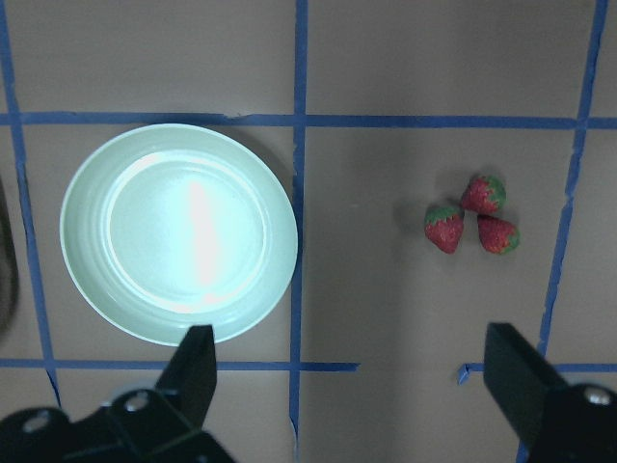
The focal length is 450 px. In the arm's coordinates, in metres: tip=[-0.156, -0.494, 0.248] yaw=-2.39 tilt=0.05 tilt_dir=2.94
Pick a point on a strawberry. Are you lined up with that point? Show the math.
Strawberry: pixel (442, 221)
Spot straight below the gripper: (327, 206)
Offset right in the image: about 0.094 m
Offset up in the image: about -0.010 m
Image right, in the arm's axes = (cos(yaw), sin(yaw)) = (cos(-2.39), sin(-2.39)) = (-0.731, -0.683)
Image up, in the arm's axes = (-sin(yaw), cos(yaw)) = (0.683, -0.731)
Move = offset right * image right + offset up * image up = 0.094 * (-0.731, -0.683) + (-0.010) * (0.683, -0.731) = (-0.076, -0.057) m
New position = tip + move = (-0.156, -0.494) + (-0.076, -0.057) = (-0.232, -0.551) m
Length of the move = sqrt((-0.076)^2 + (-0.057)^2) = 0.095 m
Lined up (within 0.02 m)? 0.095 >= 0.02, so no
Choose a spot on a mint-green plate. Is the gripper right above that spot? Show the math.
Mint-green plate: pixel (178, 233)
Spot straight below the gripper: (327, 206)
Offset right in the image: about -0.132 m
Offset up in the image: about -0.022 m
Image right, in the arm's axes = (cos(yaw), sin(yaw)) = (cos(-2.39), sin(-2.39)) = (-0.731, -0.683)
Image up, in the arm's axes = (-sin(yaw), cos(yaw)) = (0.683, -0.731)
Move = offset right * image right + offset up * image up = -0.132 * (-0.731, -0.683) + (-0.022) * (0.683, -0.731) = (0.081, 0.106) m
New position = tip + move = (-0.156, -0.494) + (0.081, 0.106) = (-0.075, -0.388) m
Length of the move = sqrt(0.081^2 + 0.106^2) = 0.133 m
Lined up (within 0.02 m)? 0.133 >= 0.02, so no
